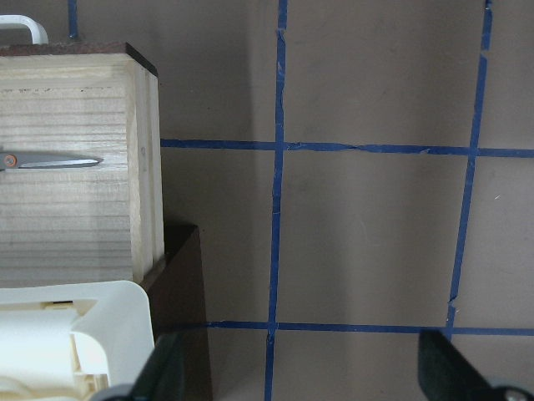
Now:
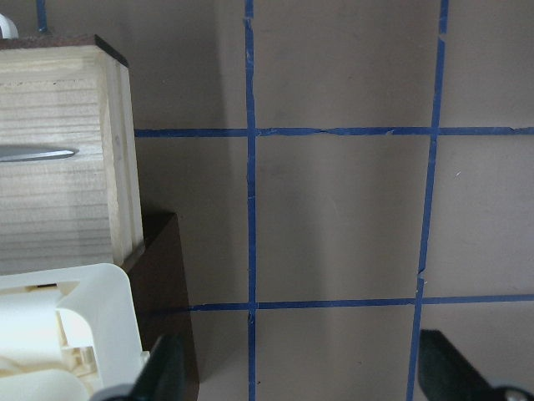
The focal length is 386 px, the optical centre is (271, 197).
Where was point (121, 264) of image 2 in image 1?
[141, 280]
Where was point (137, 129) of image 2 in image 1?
[163, 139]
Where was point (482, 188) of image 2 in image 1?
[522, 214]
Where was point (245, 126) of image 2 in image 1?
[273, 139]
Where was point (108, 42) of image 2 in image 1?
[138, 49]
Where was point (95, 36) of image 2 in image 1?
[126, 44]
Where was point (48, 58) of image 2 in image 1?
[77, 65]
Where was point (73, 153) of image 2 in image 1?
[97, 162]
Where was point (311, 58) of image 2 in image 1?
[345, 72]
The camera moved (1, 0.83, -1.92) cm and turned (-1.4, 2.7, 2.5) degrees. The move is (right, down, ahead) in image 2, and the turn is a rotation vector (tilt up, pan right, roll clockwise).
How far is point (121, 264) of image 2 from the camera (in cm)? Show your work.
Match in image 1: (141, 280)
Lens distortion: small
Corrected for the turn = (141, 280) rotated by (1.4, -2.7, -2.5) degrees = (125, 278)
Shift in y = 278 - 264 = 14 px
Pixels from centre = 278 - 197 = 81 px
Depth = (focal length × move down - pixels from centre × move ahead) / shift = (386 × 0.83 - 81 × (-1.92)) / 14 = (320.38 - (-155.52)) / 14 = 475.9 / 14 = 34.0 cm
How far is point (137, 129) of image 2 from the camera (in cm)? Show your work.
Match in image 1: (163, 139)
Lens distortion: small
Corrected for the turn = (163, 139) rotated by (1.4, -2.7, -2.5) degrees = (140, 134)
Shift in y = 134 - 129 = 5 px, too small to triangulate
Depth ≈ 48.3 cm
